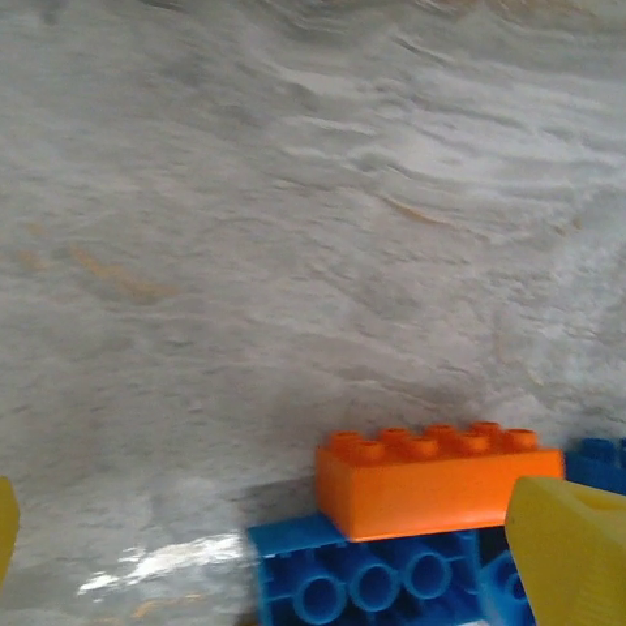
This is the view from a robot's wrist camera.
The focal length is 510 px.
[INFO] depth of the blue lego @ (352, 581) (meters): 0.141
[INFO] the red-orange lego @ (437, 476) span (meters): 0.071
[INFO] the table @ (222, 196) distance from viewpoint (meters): 0.160
